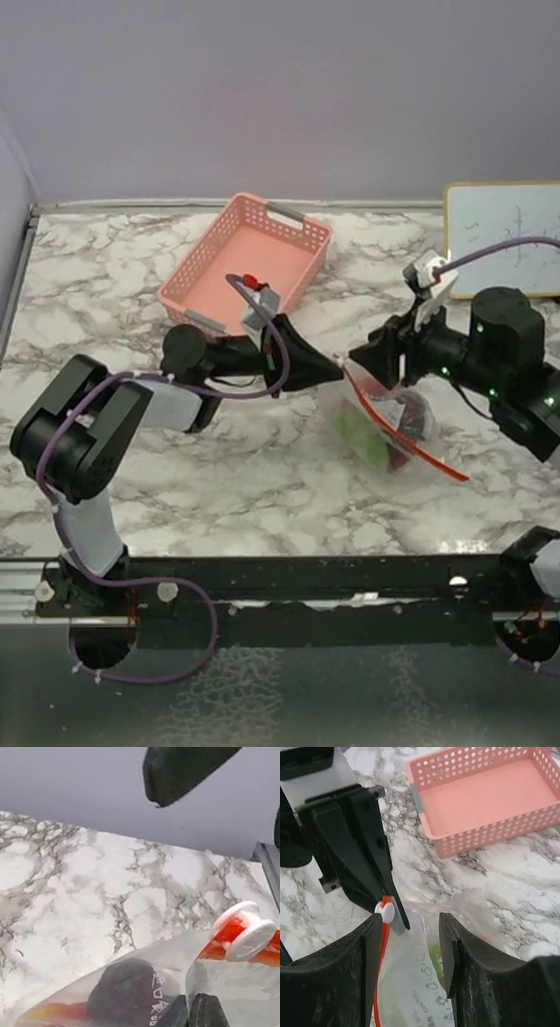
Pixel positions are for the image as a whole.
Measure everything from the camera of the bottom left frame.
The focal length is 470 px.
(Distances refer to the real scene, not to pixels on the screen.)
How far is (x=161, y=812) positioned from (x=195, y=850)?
0.260 ft

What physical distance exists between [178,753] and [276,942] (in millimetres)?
66

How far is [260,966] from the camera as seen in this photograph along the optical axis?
150mm

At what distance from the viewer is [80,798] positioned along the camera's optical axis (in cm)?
69.3

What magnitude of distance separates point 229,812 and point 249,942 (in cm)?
58.1

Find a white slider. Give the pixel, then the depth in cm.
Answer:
(242, 931), 14.4 cm

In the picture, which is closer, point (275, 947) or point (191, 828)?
point (275, 947)

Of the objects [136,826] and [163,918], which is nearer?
[163,918]

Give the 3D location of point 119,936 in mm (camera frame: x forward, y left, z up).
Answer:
(495, 21, -52)

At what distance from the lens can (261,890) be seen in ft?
2.096

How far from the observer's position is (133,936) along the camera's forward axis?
1.637 ft

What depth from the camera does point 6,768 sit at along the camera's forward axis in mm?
674

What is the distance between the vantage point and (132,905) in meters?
0.546

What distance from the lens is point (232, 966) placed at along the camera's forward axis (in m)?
0.147

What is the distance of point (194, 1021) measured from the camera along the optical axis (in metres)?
0.113

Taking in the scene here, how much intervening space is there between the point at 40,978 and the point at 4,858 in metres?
0.198

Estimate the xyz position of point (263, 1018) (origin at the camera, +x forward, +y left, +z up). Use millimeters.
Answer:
(155, -43, -45)

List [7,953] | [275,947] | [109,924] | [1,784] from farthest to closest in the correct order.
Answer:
1. [1,784]
2. [109,924]
3. [7,953]
4. [275,947]
